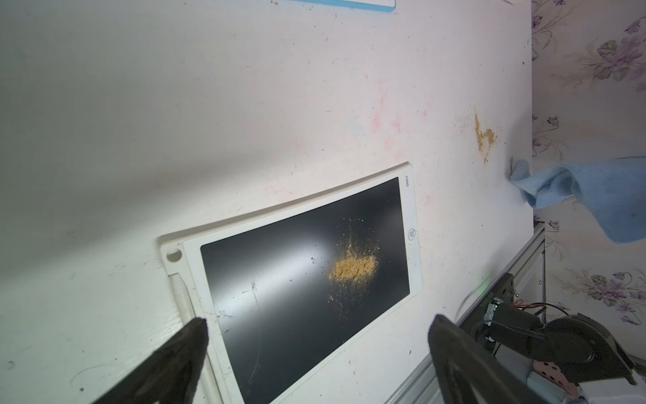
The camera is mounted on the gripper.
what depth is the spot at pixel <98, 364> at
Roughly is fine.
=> 13 centimeters.
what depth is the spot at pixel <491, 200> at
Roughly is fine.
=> 39 centimeters.
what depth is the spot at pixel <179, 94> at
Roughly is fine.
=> 14 centimeters.
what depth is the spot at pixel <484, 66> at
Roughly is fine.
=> 35 centimeters.
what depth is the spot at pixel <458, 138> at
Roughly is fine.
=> 32 centimeters.
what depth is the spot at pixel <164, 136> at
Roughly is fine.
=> 14 centimeters.
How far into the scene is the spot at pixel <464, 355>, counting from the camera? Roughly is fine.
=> 7 centimeters.
